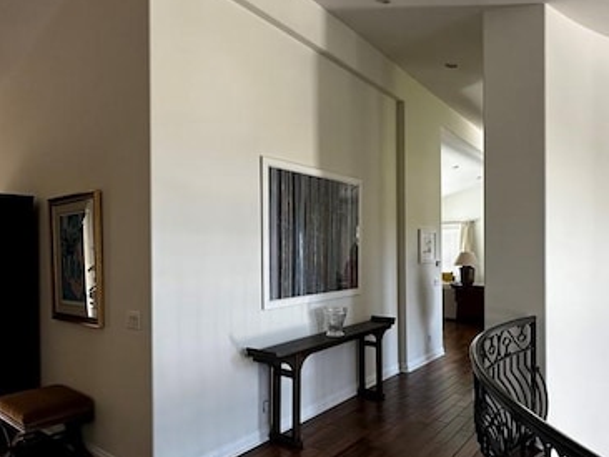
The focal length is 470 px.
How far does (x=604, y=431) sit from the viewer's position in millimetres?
3653

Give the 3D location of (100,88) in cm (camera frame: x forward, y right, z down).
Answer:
(325, -137, -93)

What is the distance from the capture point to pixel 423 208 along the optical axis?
18.7 feet

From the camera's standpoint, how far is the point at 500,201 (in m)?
3.60

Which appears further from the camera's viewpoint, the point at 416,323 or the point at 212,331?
the point at 416,323

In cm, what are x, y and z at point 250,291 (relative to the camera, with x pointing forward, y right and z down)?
(346, -40, 48)

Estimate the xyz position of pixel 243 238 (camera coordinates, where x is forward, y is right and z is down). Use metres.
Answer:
(3.42, -0.44, 0.08)

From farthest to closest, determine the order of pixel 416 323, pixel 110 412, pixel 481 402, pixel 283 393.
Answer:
pixel 416 323 > pixel 283 393 > pixel 110 412 > pixel 481 402

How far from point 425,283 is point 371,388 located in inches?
63.7

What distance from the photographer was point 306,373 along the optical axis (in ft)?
13.0

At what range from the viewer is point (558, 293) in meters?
3.45

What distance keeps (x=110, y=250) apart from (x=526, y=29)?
3431mm

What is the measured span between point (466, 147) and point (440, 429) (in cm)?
486

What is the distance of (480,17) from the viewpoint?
3.89m

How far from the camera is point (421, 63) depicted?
16.6 ft

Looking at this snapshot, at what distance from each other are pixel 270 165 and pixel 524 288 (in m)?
2.13

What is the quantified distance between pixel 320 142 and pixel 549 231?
200cm

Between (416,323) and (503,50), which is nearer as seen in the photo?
(503,50)

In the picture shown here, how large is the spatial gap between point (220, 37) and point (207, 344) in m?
2.09

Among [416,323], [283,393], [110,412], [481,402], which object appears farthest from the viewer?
[416,323]

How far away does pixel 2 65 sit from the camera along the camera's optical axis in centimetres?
420

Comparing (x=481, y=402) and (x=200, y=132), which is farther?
(x=200, y=132)

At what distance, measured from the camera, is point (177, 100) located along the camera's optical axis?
3004 millimetres
